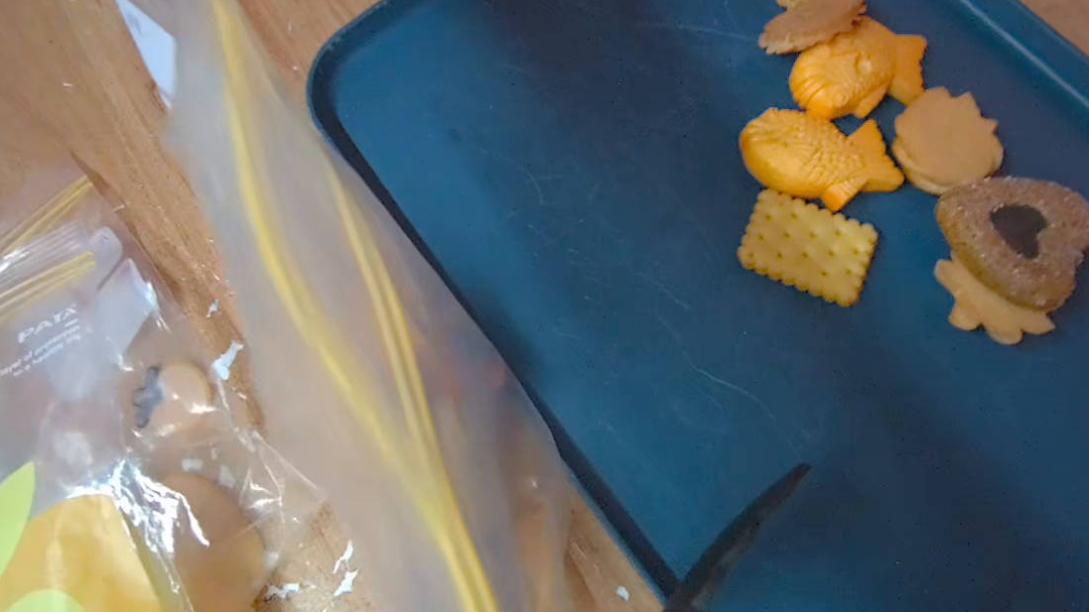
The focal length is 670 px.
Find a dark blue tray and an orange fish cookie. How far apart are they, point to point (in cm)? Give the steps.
Dark blue tray: at (1058, 505), depth ≈ 23.9 cm
Orange fish cookie: at (813, 162), depth ≈ 26.2 cm
Offset in the image plane ≈ 14.4 cm
Depth offset = 26.2 − 23.9 = 2.3 cm
Distance = √(offset in the image plane² + depth offset²) = √(14.4² + 2.3²) = 14.6 cm
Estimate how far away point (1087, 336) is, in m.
0.256
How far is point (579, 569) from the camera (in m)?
0.248
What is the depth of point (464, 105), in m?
0.303
